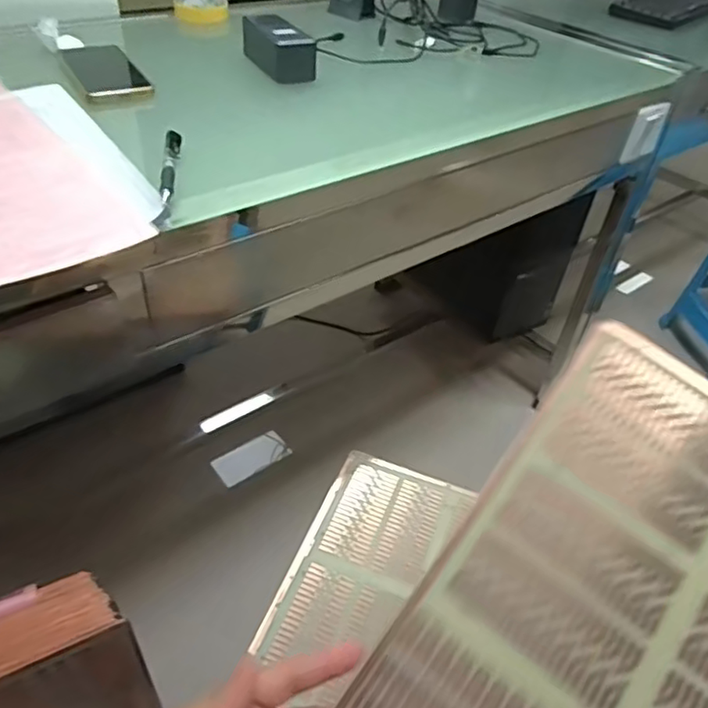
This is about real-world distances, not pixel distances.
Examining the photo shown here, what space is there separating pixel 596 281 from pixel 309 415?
25.63 inches

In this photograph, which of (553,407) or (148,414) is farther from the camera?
(148,414)

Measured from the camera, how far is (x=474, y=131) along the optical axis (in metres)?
0.709

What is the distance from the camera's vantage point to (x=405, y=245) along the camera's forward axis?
2.378 ft

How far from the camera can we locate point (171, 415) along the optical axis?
1.223m

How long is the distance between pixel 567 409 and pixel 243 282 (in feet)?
1.146

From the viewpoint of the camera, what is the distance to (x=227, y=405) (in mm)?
1281

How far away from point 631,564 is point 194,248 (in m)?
0.418

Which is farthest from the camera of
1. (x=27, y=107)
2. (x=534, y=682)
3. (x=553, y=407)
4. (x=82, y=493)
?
(x=82, y=493)

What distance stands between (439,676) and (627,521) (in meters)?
0.141

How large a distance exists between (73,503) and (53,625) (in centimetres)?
46.8

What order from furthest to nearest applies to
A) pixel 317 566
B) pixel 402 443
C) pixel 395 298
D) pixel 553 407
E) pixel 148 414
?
1. pixel 395 298
2. pixel 402 443
3. pixel 148 414
4. pixel 317 566
5. pixel 553 407

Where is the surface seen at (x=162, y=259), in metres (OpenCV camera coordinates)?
(-0.165, -0.082, 0.527)

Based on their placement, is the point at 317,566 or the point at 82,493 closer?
the point at 317,566

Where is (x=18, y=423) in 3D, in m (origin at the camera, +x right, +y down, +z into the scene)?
(-0.278, 0.057, 0.506)

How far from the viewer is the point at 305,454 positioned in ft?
4.297

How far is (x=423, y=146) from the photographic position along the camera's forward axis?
0.669 m

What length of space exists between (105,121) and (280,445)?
0.780 metres

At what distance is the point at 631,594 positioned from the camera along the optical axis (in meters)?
0.343

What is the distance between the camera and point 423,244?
0.748 m

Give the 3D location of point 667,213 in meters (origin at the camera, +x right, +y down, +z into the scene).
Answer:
(1.059, -0.474, 2.062)

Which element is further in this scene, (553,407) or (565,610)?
(553,407)

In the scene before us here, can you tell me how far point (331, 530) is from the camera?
0.556 m
